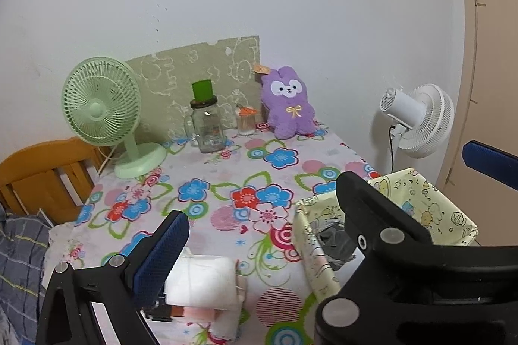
Could you tell me whether the purple plush toy would fit into a gap 200 mm wide? Answer: Yes.
What's the camera depth reading for the purple plush toy? Answer: The purple plush toy appears at a camera distance of 624 mm.
Which sits in front relative to the camera, the green desk fan or the white cloth seen at (198,281)? Answer: Weighing the green desk fan against the white cloth seen at (198,281) for camera distance, the nearer is the white cloth.
Measure how far the purple plush toy seen at (283,89) and the white cloth seen at (198,281) are from each other. Answer: The distance from the purple plush toy seen at (283,89) to the white cloth seen at (198,281) is 523 mm.
